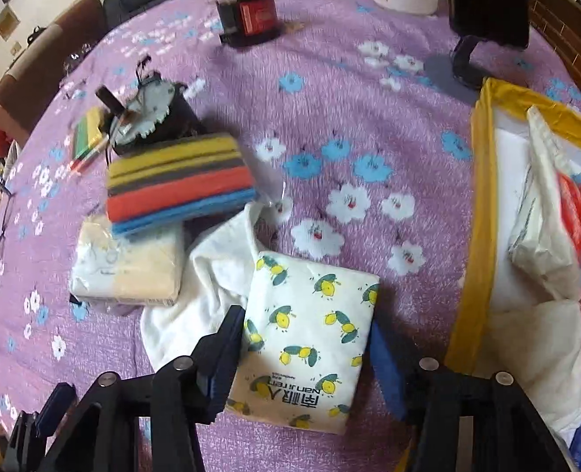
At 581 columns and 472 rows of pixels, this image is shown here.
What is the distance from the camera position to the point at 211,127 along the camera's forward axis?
0.19 metres

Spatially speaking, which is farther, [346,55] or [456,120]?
[346,55]

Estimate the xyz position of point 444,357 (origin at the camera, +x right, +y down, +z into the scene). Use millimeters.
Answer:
(76, 61, 109)

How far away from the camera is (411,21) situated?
20.7 cm

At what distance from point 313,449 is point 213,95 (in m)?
0.26

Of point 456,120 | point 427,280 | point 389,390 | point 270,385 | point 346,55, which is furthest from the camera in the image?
point 346,55

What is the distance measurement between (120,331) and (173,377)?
11.4 cm

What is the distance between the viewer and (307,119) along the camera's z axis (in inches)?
6.88

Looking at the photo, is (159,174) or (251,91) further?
(251,91)

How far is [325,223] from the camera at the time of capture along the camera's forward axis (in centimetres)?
14.5

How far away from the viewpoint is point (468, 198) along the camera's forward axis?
13.5 cm

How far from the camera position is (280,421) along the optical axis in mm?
91

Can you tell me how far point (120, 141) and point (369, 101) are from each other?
0.17 metres

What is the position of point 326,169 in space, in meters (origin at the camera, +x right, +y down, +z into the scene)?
(0.021, -0.040, 0.158)

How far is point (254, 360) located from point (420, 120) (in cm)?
17.6

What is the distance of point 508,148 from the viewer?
13.5 cm

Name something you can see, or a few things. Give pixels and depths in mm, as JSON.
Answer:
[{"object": "lemon-print tissue pack", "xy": [307, 345], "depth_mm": 97}, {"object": "yellow tray", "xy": [478, 183], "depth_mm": 124}, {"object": "purple floral tablecloth", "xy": [342, 82], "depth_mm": 182}]

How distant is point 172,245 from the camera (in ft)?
0.42
